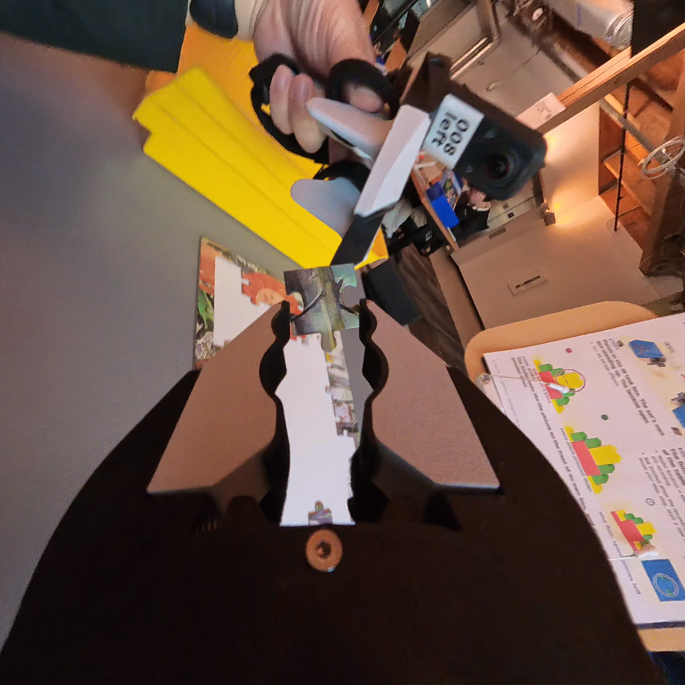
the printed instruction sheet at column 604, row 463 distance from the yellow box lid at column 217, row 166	511 mm
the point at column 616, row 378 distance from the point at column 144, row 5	543 mm
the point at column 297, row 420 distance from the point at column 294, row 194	206 mm
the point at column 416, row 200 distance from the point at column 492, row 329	2138 mm
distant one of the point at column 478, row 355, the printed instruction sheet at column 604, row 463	the point at column 478, row 355
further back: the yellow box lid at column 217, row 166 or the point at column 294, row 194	the yellow box lid at column 217, row 166
